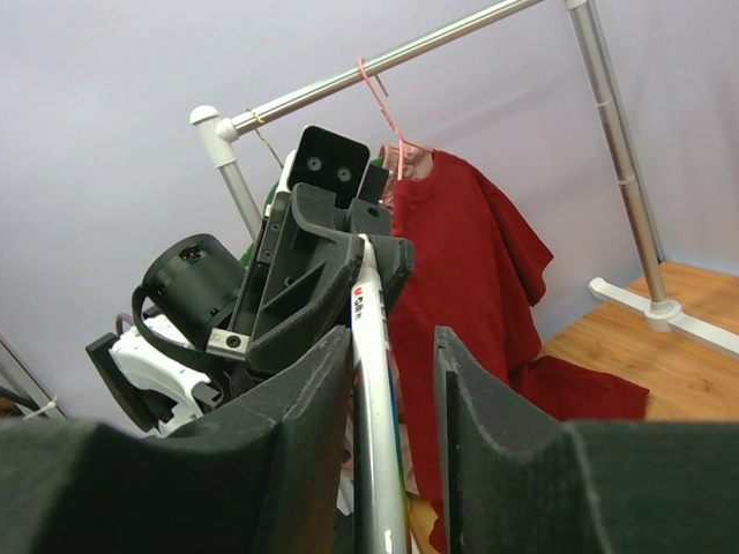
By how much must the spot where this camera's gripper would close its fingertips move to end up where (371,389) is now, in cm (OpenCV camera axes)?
(-0.7, 0.8, -3.2)

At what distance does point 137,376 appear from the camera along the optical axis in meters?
0.498

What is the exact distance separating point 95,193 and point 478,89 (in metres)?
0.592

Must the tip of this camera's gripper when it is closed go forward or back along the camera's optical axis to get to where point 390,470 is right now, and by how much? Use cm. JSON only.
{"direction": "back", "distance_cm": 5.6}

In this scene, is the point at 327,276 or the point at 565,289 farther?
the point at 565,289

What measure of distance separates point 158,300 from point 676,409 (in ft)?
2.045

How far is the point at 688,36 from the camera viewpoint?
684 mm

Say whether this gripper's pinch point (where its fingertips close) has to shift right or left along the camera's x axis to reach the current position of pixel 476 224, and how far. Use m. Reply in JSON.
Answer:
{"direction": "right", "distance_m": 0.145}

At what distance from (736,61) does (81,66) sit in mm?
872

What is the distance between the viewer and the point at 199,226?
0.728 meters

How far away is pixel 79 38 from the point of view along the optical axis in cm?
65.0

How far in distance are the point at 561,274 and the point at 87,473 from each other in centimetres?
96.6

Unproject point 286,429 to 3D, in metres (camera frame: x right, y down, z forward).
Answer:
(-0.012, 0.023, 0.077)

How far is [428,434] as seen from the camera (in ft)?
1.655

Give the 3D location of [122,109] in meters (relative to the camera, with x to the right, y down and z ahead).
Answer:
(-0.321, -0.221, 0.676)

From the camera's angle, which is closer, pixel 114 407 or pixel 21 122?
pixel 21 122

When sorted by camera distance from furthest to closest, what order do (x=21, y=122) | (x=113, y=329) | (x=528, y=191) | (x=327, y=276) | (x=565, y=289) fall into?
(x=565, y=289) → (x=528, y=191) → (x=113, y=329) → (x=21, y=122) → (x=327, y=276)

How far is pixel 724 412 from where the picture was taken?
57.0 cm

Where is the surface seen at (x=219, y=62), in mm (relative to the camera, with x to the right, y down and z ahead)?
(-202, -293, 694)

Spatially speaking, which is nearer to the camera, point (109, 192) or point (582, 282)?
point (109, 192)

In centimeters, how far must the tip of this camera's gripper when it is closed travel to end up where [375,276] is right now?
2.5

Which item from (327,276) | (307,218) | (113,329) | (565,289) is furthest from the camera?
(565,289)

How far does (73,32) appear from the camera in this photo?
2.124ft

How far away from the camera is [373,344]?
132 mm

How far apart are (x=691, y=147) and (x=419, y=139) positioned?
1.472 feet

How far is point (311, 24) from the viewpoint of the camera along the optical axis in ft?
2.334
